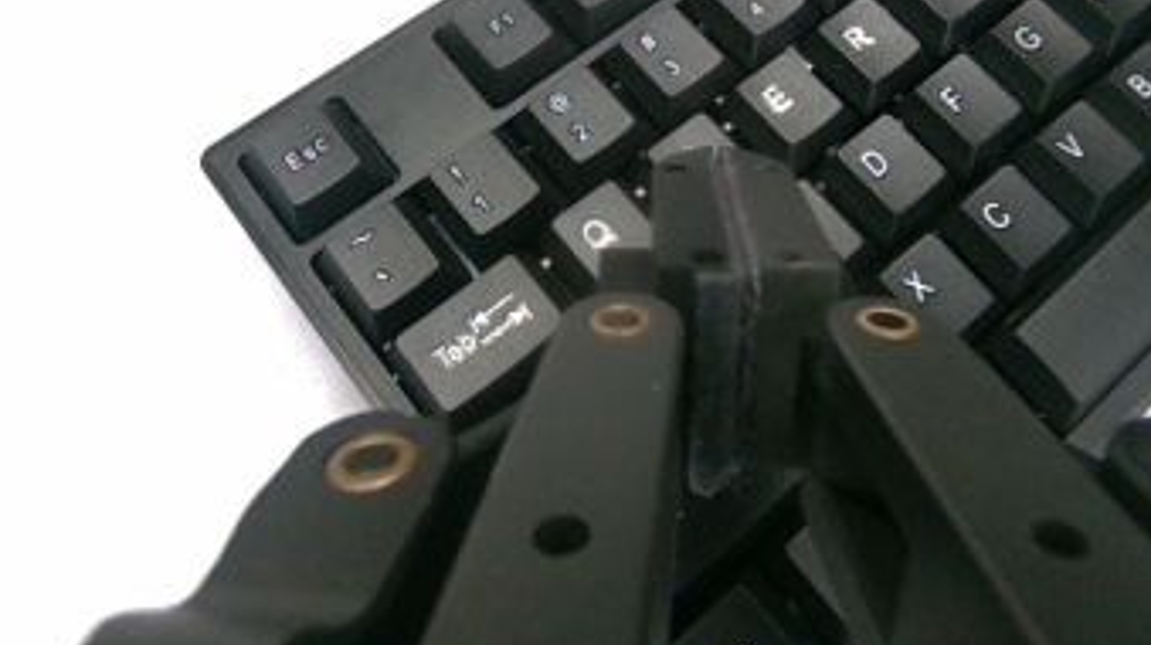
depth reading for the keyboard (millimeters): 124
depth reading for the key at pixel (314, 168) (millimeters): 114
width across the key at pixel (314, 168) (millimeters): 18
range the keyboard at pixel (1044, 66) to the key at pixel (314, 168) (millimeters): 120
